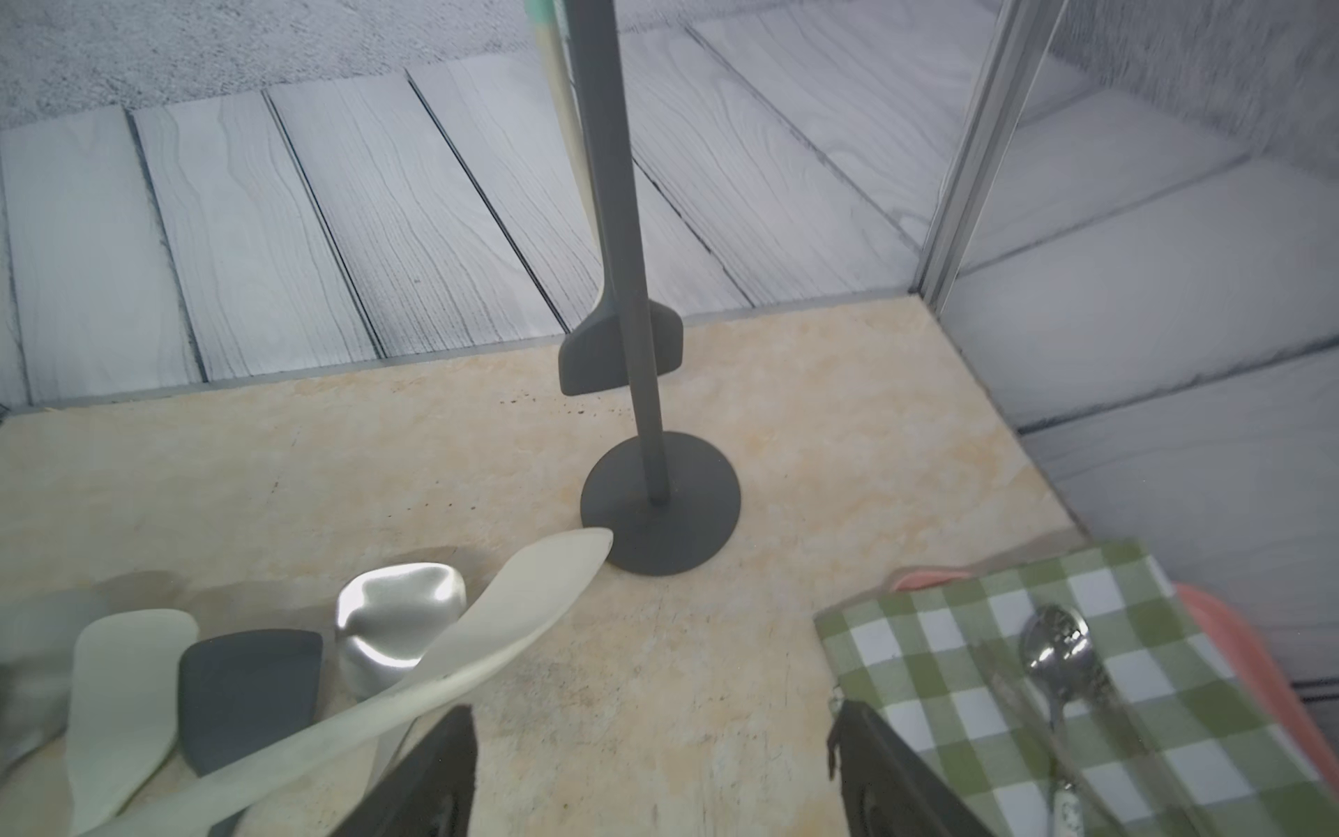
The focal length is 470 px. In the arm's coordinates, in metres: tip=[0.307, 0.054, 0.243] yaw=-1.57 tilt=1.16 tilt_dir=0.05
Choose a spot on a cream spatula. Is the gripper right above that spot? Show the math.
Cream spatula: at (127, 649)
Going straight down, the gripper lands at: (708, 813)
Error right in the image: about -0.396 m
Error up in the image: about 0.081 m
Image right, in the arm's axes = (cos(yaw), sin(yaw)) = (cos(-1.57), sin(-1.57)) = (0.001, -1.000)
Image up, in the arm's axes = (-sin(yaw), cos(yaw)) = (1.000, 0.001)
Move = error right * image right + error up * image up = -0.396 * (0.001, -1.000) + 0.081 * (1.000, 0.001) = (0.081, 0.396) m
Target = tip + move = (0.307, 0.054) + (0.081, 0.396) = (0.388, 0.450) m
Distance to move = sqrt(0.081^2 + 0.396^2) = 0.404 m
Lined up (within 0.02 m)? 0.404 >= 0.02, so no
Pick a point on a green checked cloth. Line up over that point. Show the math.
Green checked cloth: at (895, 640)
Going straight down, the gripper lands at: (708, 813)
Error right in the image: about 0.126 m
Error up in the image: about 0.084 m
Image right, in the arm's axes = (cos(yaw), sin(yaw)) = (cos(-1.57), sin(-1.57)) = (0.001, -1.000)
Image up, in the arm's axes = (-sin(yaw), cos(yaw)) = (1.000, 0.001)
Move = error right * image right + error up * image up = 0.126 * (0.001, -1.000) + 0.084 * (1.000, 0.001) = (0.084, -0.126) m
Target = tip + move = (0.307, 0.054) + (0.084, -0.126) = (0.391, -0.072) m
Distance to move = sqrt(0.084^2 + (-0.126)^2) = 0.151 m
Lined up before moving (within 0.02 m)? 0.151 >= 0.02, so no
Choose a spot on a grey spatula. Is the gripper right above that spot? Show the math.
Grey spatula: at (248, 681)
Going straight down, the gripper lands at: (708, 813)
Error right in the image: about -0.299 m
Error up in the image: about 0.062 m
Image right, in the arm's axes = (cos(yaw), sin(yaw)) = (cos(-1.57), sin(-1.57)) = (0.001, -1.000)
Image up, in the arm's axes = (-sin(yaw), cos(yaw)) = (1.000, 0.001)
Move = error right * image right + error up * image up = -0.299 * (0.001, -1.000) + 0.062 * (1.000, 0.001) = (0.062, 0.299) m
Target = tip + move = (0.307, 0.054) + (0.062, 0.299) = (0.369, 0.353) m
Distance to move = sqrt(0.062^2 + 0.299^2) = 0.305 m
Lined up (within 0.02 m)? 0.305 >= 0.02, so no
